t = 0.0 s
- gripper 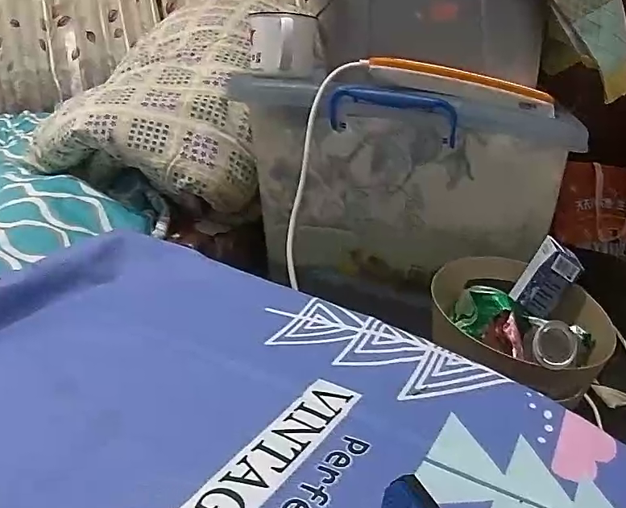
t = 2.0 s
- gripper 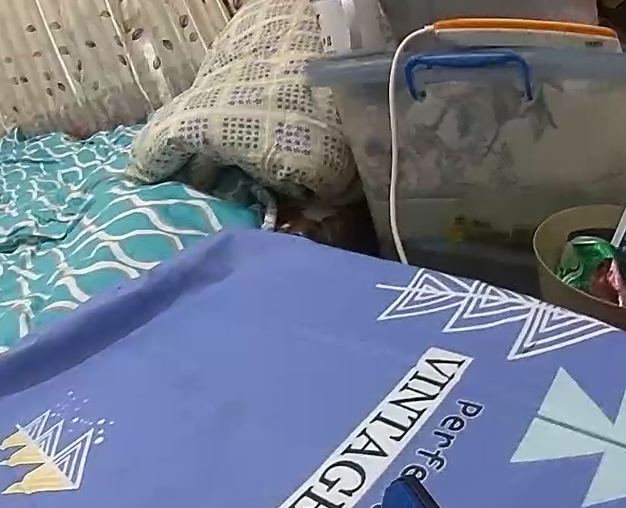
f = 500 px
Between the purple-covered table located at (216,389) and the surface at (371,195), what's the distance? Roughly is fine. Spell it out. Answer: eighteen inches
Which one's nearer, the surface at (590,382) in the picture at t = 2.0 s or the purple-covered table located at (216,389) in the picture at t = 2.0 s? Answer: the surface at (590,382) in the picture at t = 2.0 s
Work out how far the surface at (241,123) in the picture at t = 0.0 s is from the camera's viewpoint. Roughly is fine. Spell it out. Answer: twenty-nine inches
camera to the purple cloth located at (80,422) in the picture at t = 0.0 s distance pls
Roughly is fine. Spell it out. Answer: twelve inches
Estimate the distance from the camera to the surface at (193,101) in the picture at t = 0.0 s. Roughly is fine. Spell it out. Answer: twenty-eight inches
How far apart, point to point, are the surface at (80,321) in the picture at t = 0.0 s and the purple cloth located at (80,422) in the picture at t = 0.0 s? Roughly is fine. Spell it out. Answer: six inches
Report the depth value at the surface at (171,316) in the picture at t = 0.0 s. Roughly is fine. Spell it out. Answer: seventeen inches
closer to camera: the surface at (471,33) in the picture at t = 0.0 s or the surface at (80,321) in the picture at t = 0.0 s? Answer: the surface at (80,321) in the picture at t = 0.0 s
